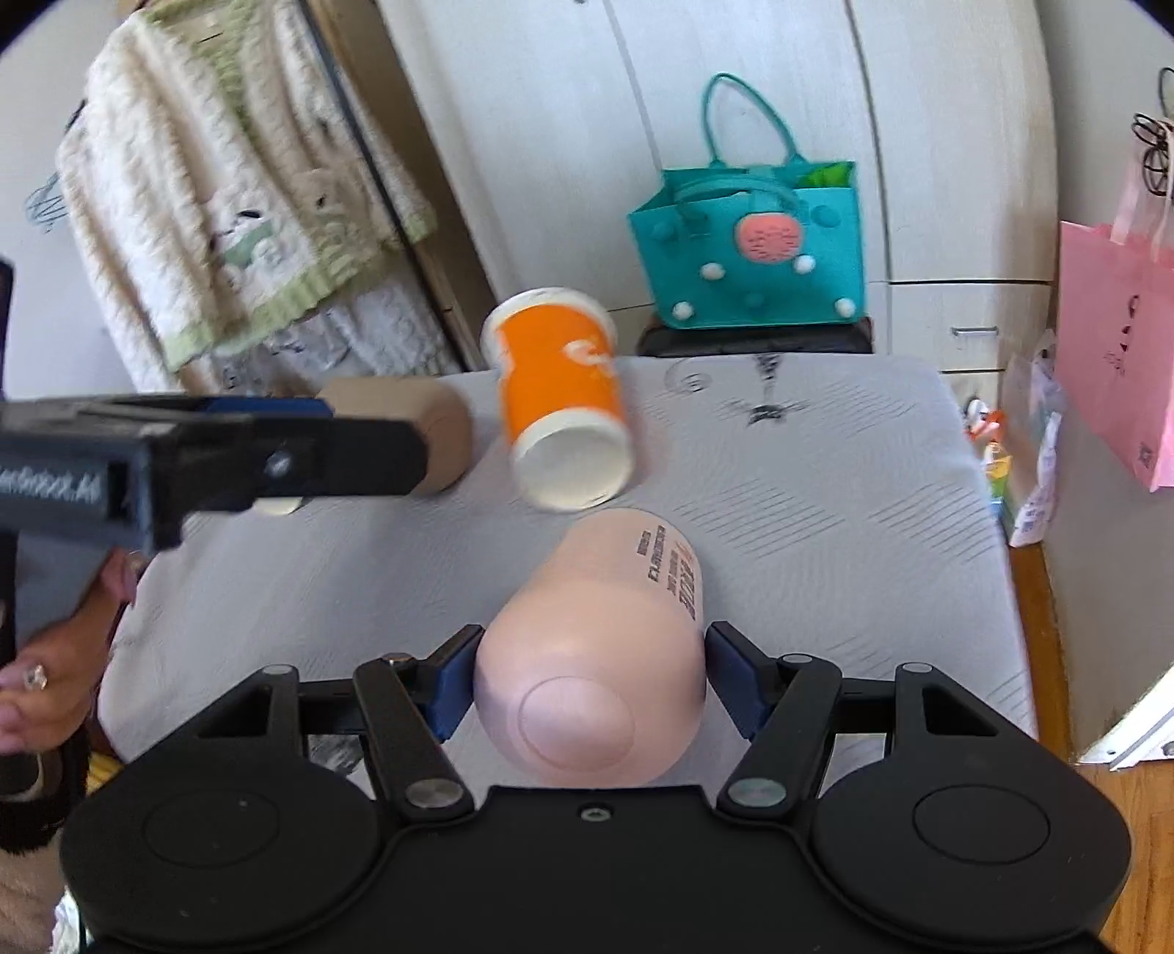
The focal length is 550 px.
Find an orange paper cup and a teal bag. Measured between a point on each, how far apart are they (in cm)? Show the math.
Orange paper cup: pixel (548, 339), depth ≈ 31.1 cm
Teal bag: pixel (756, 246), depth ≈ 58.8 cm
Offset across the image ≈ 31.4 cm
Depth offset = 58.8 - 31.1 = 27.7 cm
Distance = √(offset across the image² + depth offset²) = √(31.4² + 27.7²) = 41.9 cm
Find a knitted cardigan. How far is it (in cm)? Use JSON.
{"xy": [221, 197], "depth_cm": 54.0}
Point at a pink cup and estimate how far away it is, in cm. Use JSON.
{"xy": [588, 690], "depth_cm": 10.9}
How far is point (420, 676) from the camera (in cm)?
10.1
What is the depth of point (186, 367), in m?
0.792
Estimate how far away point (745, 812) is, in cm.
5.2
